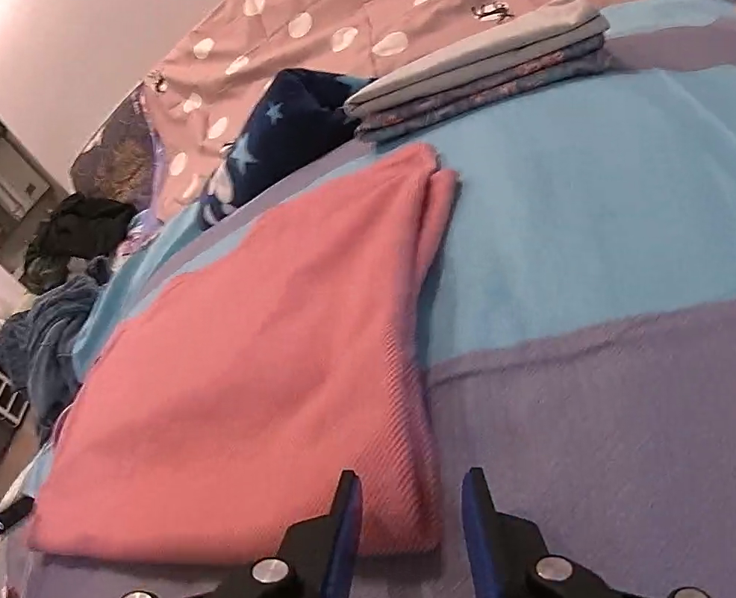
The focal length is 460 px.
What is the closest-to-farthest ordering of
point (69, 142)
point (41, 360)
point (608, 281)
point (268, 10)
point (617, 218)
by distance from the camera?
1. point (608, 281)
2. point (617, 218)
3. point (41, 360)
4. point (268, 10)
5. point (69, 142)

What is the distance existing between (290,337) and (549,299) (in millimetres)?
125

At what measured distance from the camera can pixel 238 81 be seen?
1.073 metres

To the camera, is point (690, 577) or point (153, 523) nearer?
point (690, 577)

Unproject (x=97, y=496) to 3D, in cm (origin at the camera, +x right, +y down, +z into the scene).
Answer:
(-18.2, 12.0, 24.3)

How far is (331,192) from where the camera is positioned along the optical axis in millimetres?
341

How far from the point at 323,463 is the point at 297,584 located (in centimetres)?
8.3

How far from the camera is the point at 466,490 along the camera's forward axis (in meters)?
0.106

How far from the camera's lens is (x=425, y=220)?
0.239 meters

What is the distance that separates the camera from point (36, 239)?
1.240m

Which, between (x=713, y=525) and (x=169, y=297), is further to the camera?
(x=169, y=297)

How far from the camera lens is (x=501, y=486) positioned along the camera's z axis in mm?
128

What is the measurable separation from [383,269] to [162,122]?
51.58 inches

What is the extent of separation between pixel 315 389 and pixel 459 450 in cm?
7.0

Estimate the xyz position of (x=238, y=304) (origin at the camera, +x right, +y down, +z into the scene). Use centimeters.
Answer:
(-8.5, 0.2, 29.5)

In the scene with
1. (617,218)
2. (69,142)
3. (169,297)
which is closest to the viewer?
(617,218)

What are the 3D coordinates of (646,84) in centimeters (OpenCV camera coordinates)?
(19.0, -16.2, 25.9)

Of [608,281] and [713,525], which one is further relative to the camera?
[608,281]

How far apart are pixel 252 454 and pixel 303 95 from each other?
403 mm

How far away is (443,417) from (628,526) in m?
0.077

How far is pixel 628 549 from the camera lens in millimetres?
93

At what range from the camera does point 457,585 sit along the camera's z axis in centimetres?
11.2

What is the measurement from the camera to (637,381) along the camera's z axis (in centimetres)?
12.6
